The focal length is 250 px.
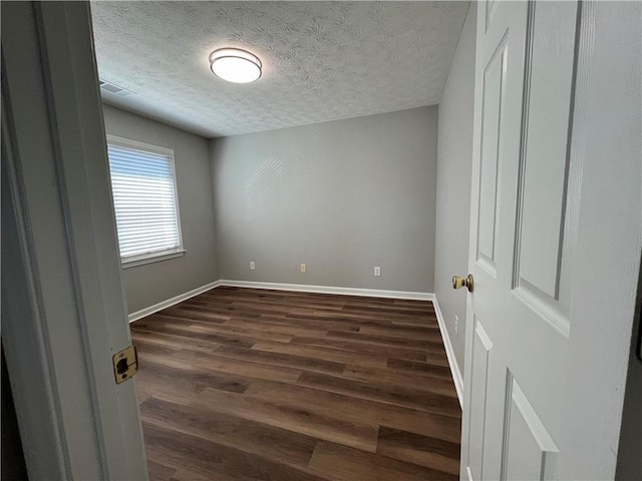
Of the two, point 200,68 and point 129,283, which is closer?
point 200,68

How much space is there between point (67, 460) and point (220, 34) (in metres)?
2.19

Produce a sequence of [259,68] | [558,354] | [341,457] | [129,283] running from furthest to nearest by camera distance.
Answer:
1. [129,283]
2. [259,68]
3. [341,457]
4. [558,354]

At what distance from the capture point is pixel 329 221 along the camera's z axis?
3.58m

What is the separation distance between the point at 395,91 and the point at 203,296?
3728mm

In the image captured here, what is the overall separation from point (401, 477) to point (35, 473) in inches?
52.2

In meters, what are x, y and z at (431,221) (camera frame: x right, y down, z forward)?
(1.41, -0.24, 3.13)

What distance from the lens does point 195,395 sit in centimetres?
171

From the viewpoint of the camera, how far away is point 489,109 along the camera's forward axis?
0.78m

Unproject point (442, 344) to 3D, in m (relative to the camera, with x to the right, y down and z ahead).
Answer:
(1.10, 0.94, 2.21)

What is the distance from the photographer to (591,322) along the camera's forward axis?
1.08 ft

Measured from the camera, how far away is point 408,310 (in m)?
2.99

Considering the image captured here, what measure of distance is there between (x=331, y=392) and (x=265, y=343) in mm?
919

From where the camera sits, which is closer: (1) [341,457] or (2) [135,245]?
(1) [341,457]

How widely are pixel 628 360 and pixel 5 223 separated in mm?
807

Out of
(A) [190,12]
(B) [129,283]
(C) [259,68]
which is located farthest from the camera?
(B) [129,283]

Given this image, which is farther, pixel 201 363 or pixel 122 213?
pixel 122 213

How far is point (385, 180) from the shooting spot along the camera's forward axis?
3.25m

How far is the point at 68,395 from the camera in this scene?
0.40 meters

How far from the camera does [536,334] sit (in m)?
0.49

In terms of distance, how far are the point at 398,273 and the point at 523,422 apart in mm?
2882

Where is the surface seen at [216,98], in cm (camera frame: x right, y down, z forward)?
(-110, -149, 257)

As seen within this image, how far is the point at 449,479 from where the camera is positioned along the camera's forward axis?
1.12 meters
